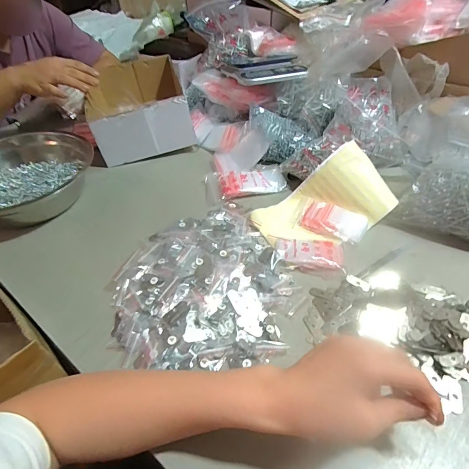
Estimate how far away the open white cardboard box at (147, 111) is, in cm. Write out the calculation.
Edges: (88, 125), (183, 96)
Real size ≈ 22.1 cm
Size in pixels = √((183 - 88)² + (125 - 96)²) = 99 px
Focal length ≈ 340 px
Depth = focal length · real size / size in pixels = 340 · 22.1 / 99 = 75.9 cm
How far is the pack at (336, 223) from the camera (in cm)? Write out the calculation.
Edges: (300, 211), (365, 232)
Real size ≈ 10.7 cm
Size in pixels = √((365 - 300)² + (232 - 211)²) = 68 px
Depth = focal length · real size / size in pixels = 340 · 10.7 / 68 = 53.5 cm
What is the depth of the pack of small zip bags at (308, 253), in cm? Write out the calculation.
Edges: (275, 249), (343, 252)
Real size ≈ 9.8 cm
Size in pixels = √((343 - 275)² + (252 - 249)²) = 68 px
Depth = focal length · real size / size in pixels = 340 · 9.8 / 68 = 49.0 cm
